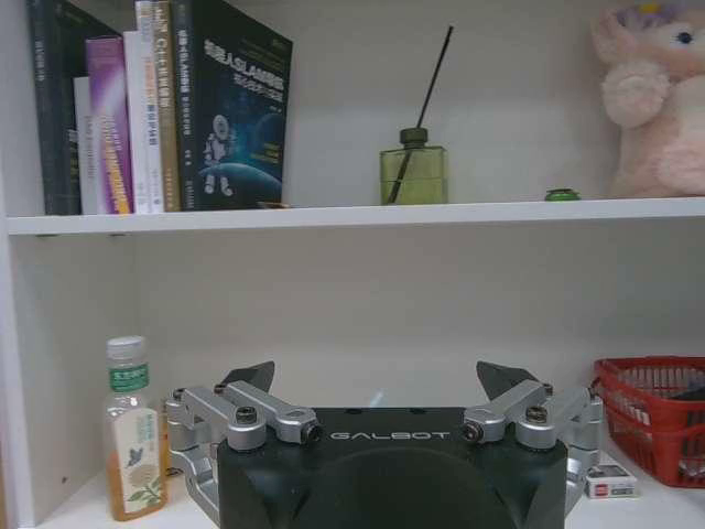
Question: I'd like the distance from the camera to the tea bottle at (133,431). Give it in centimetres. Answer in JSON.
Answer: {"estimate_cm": 3}

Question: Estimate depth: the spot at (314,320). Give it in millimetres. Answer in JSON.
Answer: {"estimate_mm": 38}

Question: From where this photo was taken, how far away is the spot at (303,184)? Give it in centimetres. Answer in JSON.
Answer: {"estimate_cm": 4}

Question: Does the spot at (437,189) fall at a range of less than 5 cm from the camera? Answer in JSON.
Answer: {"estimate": true}

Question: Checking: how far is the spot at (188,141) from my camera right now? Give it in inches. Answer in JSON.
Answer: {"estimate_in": 1}

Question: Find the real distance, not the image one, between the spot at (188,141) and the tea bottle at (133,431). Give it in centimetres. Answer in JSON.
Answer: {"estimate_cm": 2}

